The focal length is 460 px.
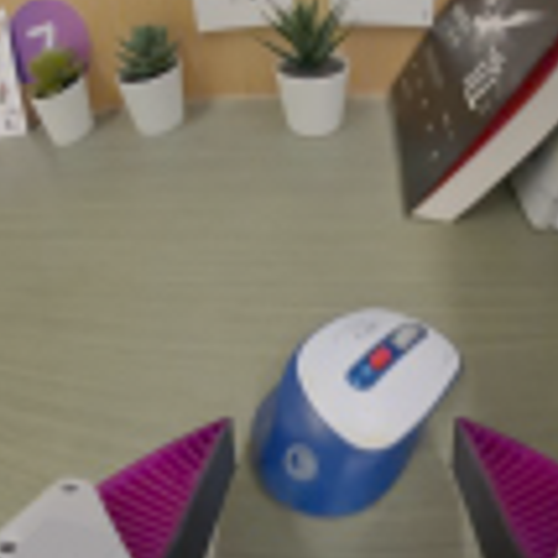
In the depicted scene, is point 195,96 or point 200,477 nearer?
point 200,477

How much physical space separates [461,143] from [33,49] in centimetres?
42.6

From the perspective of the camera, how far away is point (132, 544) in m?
0.09

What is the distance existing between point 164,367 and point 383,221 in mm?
166

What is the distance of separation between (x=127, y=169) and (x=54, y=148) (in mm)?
114

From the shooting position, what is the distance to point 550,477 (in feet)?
0.33

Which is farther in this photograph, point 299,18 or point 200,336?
point 299,18

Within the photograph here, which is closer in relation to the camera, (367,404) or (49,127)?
(367,404)

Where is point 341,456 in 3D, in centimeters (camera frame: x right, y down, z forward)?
(2.3, 7.0, 16.8)

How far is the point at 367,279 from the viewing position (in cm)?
26.5

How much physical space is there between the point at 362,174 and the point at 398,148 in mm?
41

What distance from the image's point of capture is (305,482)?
0.17m

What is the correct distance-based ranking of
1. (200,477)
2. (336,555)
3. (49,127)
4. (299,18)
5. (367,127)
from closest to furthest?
(200,477) < (336,555) < (299,18) < (367,127) < (49,127)

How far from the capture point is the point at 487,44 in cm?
23.7

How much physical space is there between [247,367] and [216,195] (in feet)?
0.47

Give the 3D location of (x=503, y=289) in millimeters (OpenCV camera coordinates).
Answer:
(132, 8, 248)

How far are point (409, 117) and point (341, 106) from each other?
5.6cm

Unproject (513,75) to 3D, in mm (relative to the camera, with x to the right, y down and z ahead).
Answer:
(124, -109, 204)

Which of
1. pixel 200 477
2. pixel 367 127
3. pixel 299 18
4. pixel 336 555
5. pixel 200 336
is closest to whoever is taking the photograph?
pixel 200 477

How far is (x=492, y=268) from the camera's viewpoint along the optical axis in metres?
0.26

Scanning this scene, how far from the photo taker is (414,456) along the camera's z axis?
0.644 ft

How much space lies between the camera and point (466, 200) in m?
0.27

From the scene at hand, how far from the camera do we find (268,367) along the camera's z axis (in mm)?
237
